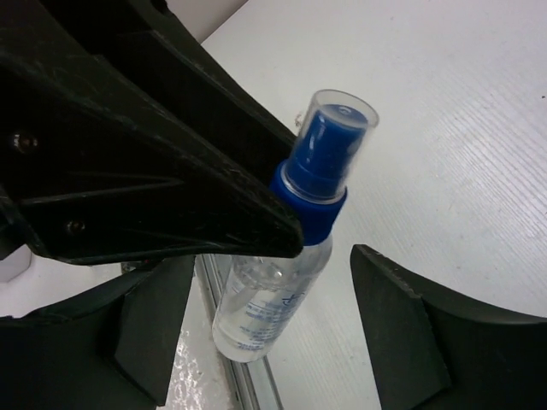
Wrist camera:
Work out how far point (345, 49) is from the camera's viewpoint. That's 40.5 centimetres.
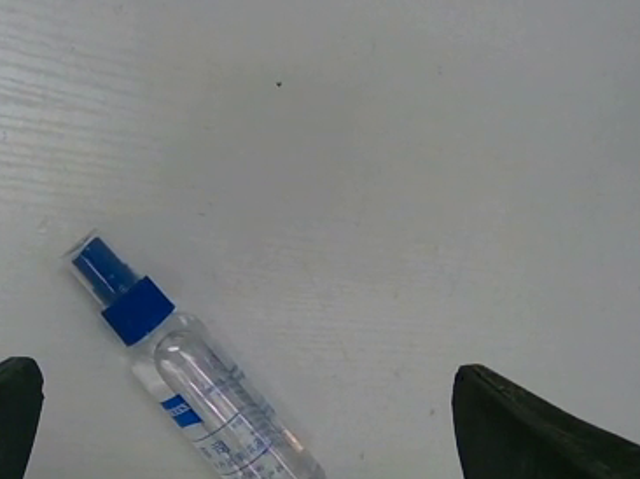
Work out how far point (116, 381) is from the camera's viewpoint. That's 25.2 centimetres.
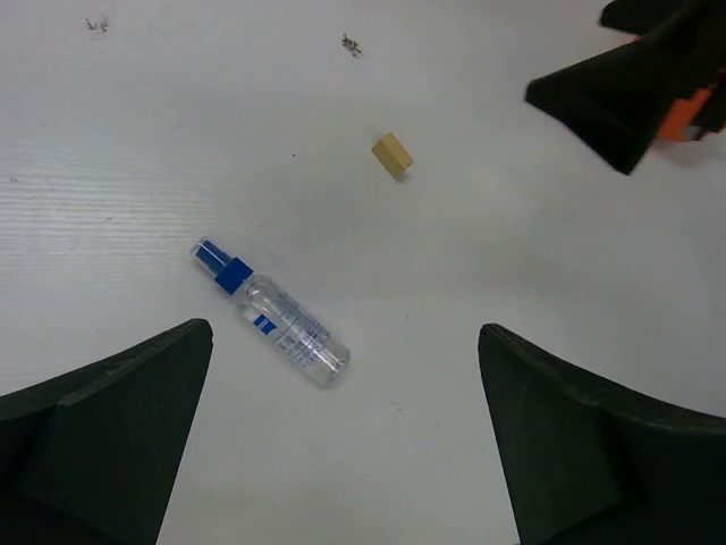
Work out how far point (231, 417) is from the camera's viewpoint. That's 30.0 centimetres.
